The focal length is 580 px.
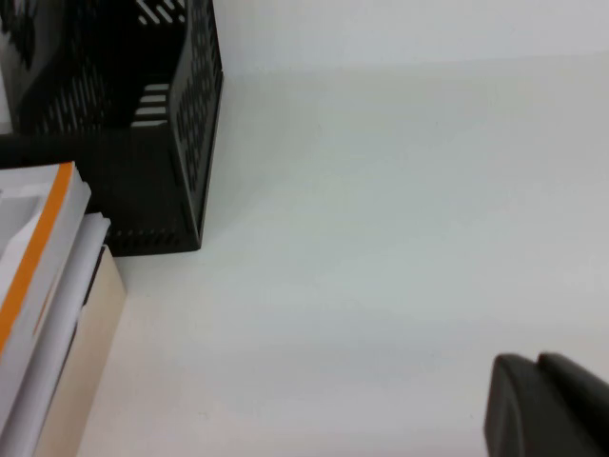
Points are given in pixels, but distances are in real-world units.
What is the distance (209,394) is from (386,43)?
15.92 inches

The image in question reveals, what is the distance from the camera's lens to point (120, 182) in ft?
1.140

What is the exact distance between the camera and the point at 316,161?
1.546 feet

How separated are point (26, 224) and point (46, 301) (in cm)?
5.0

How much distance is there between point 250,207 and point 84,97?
16.4 centimetres

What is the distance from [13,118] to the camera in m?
0.383

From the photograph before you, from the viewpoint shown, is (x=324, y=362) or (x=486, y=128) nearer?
(x=324, y=362)

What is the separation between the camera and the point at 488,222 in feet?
1.337

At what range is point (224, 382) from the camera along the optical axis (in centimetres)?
32.5

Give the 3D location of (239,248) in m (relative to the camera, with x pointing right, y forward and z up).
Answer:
(-0.044, 0.402, -0.005)

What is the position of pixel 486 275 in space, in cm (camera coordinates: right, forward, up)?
(11.8, 37.1, -2.2)

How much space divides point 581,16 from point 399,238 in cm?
33.4

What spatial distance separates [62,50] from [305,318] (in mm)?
276

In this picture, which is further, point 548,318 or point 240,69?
point 240,69

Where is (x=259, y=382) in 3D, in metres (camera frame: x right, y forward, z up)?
(-0.024, 0.323, -0.079)

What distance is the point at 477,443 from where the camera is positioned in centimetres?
29.2

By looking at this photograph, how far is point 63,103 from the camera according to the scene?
43.2 cm

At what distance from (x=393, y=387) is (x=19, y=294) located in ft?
0.631

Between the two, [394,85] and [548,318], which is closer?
[548,318]

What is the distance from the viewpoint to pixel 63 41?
439 mm

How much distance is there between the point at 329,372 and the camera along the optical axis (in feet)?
1.068
